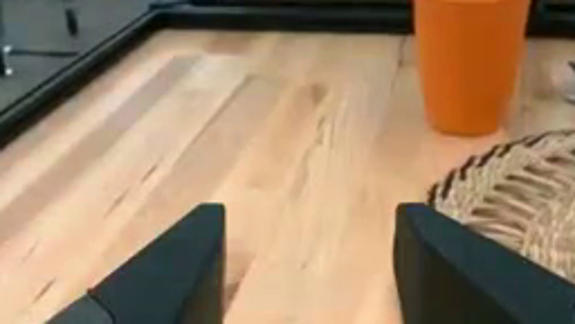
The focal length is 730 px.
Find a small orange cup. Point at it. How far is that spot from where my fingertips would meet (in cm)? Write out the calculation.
Where the fingertips would meet: at (317, 238), depth ≈ 11.0 cm
Small orange cup: at (472, 3), depth ≈ 45.4 cm
Forward = object depth - fingertip depth = 45.4 - 11.0 = 34.4 cm
Right of the fingertips ≈ 12.9 cm
Down from the fingertips ≈ -8.6 cm
Total distance = √(forward² + right² + down²) = √(34.4² + 12.9² + (-8.6)²) = 37.7 cm
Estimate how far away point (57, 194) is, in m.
0.469
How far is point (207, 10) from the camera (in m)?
0.776
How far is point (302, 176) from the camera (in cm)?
46.2
